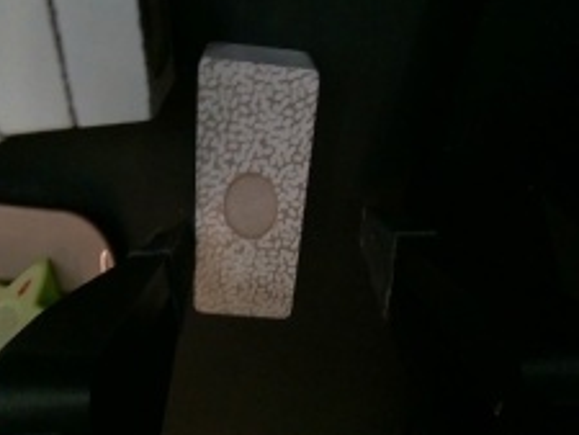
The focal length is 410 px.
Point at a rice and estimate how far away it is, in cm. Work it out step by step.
Pixel: (256, 217)
Opposite edges: (199, 180), (305, 182)
Apparent size = √((305 − 199)² + (182 − 180)²) = 106 px
Physical size ≈ 3.5 cm
Depth = focal length × physical size ÷ apparent size = 410 × 3.5 ÷ 106 = 13.5 cm
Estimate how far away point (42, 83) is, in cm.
11.2
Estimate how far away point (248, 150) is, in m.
0.130
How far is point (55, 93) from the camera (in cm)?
11.3
